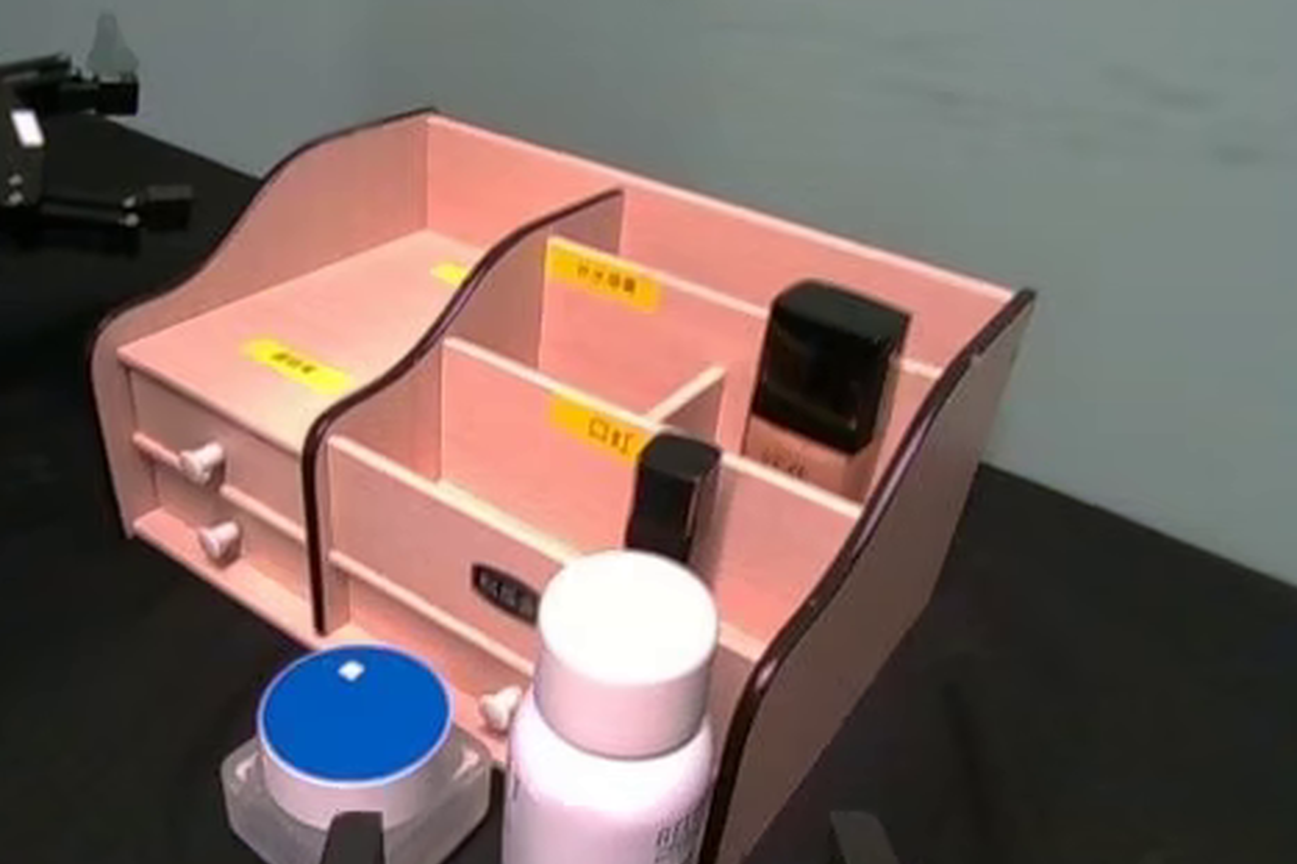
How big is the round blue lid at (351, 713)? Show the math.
Actual size ≈ 5.2 cm
Edges: (259, 713), (448, 713)
Apparent size = 448 − 259 = 189 px
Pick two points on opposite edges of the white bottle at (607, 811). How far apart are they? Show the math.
Actual size ≈ 4.2 cm
Edges: (505, 803), (704, 819)
Apparent size = √((704 − 505)² + (819 − 803)²) = 200 px
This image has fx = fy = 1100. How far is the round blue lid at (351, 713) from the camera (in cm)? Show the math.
Depth = focal length × actual size ÷ apparent size = 1100 × 5.2 ÷ 189 = 30.3 cm
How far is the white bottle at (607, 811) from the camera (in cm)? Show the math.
Depth = focal length × actual size ÷ apparent size = 1100 × 4.2 ÷ 200 = 23.1 cm
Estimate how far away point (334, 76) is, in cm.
71.6
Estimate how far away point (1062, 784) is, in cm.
36.9
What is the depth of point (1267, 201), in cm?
43.3
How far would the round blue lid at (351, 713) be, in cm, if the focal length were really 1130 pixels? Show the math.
Depth = focal length × actual size ÷ apparent size = 1130 × 5.2 ÷ 189 = 31.1 cm
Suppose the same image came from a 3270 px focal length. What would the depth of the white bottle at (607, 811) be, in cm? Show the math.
Depth = focal length × actual size ÷ apparent size = 3270 × 4.2 ÷ 200 = 68.7 cm
